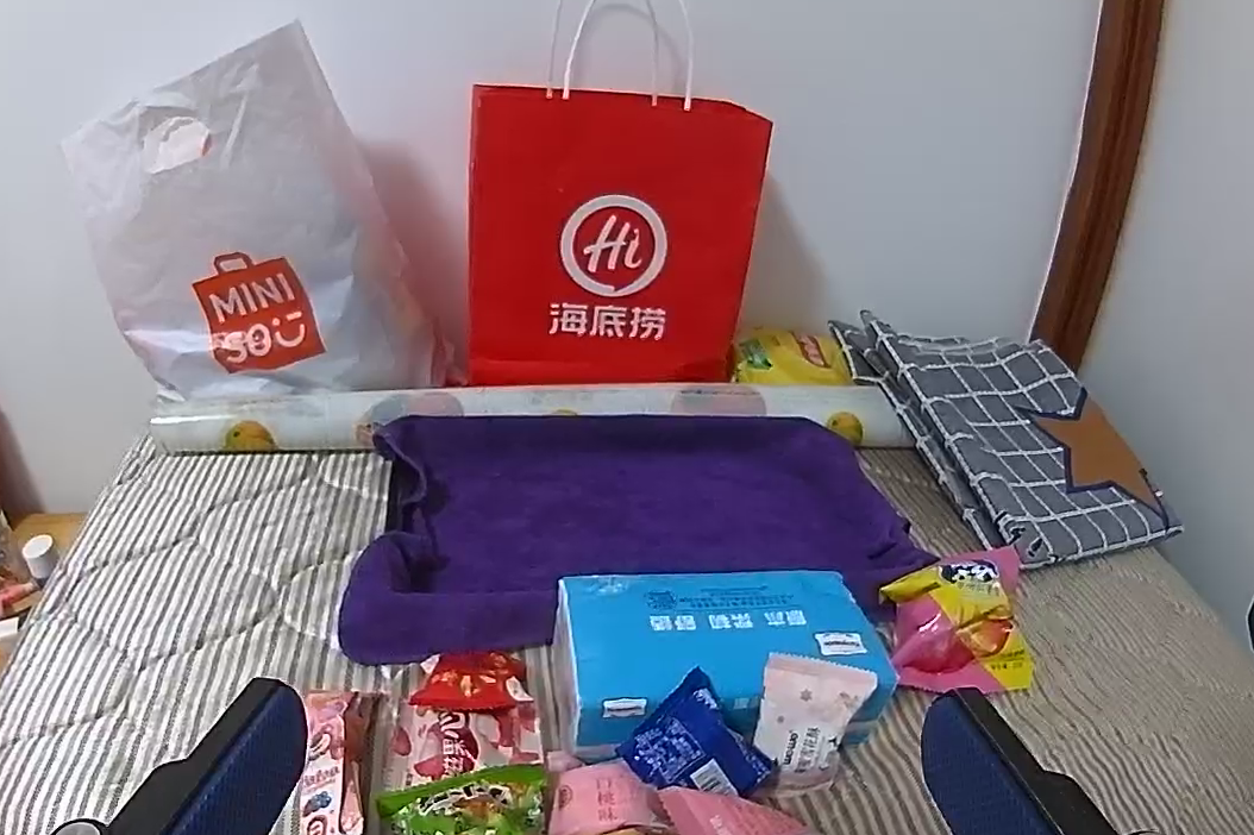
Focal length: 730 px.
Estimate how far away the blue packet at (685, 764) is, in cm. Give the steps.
Real span ~ 3.9 cm
Opposite edges: (657, 789), (731, 726)
Apparent span = sqrt((731 - 657)**2 + (789 - 726)**2) = 97 px
Depth = focal length * real span / apparent span = 730 * 3.9 / 97 = 29.4 cm
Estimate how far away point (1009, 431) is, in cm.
62.0
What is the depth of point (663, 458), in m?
0.57
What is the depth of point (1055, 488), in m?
0.56
